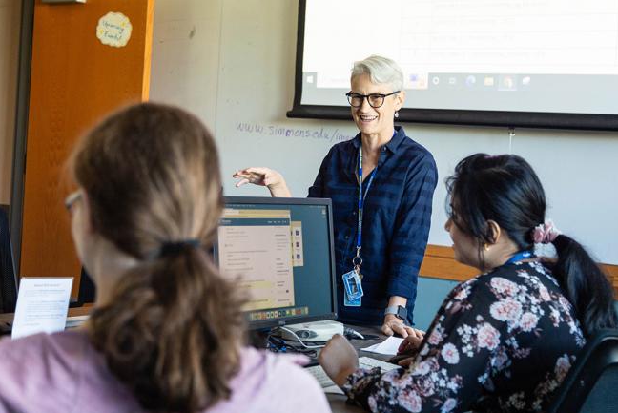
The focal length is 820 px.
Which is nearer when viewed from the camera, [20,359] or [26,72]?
[20,359]

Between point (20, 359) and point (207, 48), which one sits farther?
point (207, 48)

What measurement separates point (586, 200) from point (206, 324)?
267 centimetres

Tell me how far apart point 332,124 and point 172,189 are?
2.91 metres

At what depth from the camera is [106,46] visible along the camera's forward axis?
4.24 m

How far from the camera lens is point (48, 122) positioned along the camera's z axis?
449 cm

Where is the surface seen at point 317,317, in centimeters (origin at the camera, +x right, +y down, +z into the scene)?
(2, 29, 215)

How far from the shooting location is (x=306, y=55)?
149 inches

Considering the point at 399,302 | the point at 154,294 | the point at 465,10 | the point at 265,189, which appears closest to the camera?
the point at 154,294

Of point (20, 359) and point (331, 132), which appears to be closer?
point (20, 359)

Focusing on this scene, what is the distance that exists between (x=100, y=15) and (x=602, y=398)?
3.52 m

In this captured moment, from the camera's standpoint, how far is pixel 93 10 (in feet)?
14.1

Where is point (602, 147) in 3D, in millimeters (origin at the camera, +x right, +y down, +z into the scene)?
(1127, -227, 3164)

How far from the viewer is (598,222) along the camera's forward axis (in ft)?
10.4

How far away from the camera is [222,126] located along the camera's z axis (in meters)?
4.09

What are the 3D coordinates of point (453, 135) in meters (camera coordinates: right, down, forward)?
(0.61, -0.30, 3.45)

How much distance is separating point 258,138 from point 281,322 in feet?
6.61

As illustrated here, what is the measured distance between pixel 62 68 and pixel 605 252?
9.60ft

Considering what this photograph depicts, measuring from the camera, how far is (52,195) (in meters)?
4.47

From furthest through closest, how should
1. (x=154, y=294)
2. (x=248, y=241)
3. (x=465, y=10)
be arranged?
(x=465, y=10)
(x=248, y=241)
(x=154, y=294)

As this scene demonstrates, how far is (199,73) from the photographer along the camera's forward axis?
4172 mm

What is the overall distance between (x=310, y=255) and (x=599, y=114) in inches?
60.6

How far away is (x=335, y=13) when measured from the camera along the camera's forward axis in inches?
145
